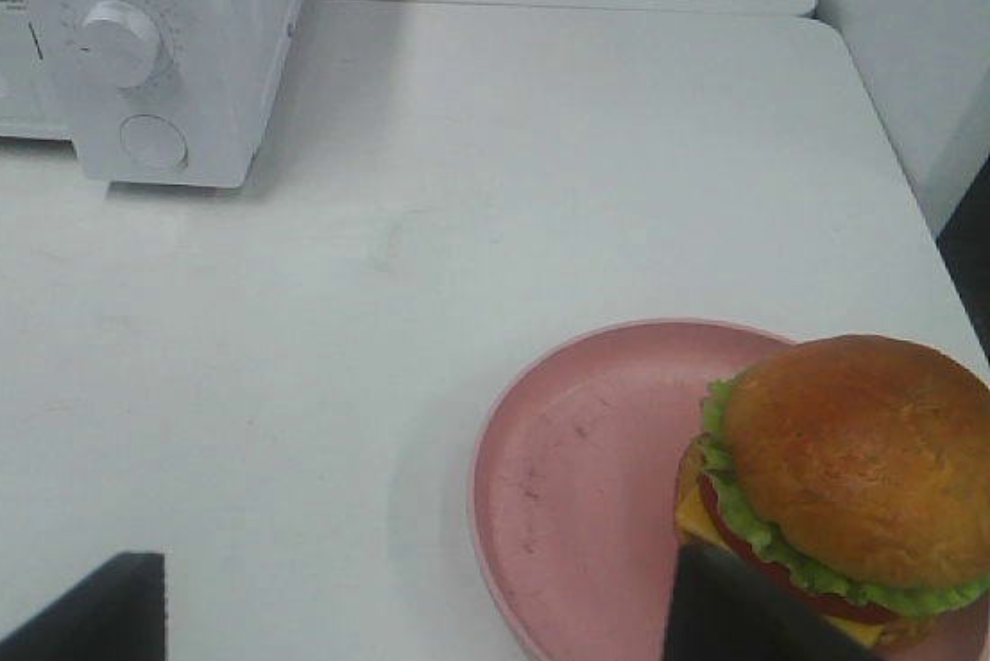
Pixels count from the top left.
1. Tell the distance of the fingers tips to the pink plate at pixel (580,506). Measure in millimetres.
My estimate: 287 millimetres.
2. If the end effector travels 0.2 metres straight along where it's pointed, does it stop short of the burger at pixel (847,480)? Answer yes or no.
No
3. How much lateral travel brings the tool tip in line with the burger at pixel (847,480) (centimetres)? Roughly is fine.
Looks like 15 centimetres to the right.
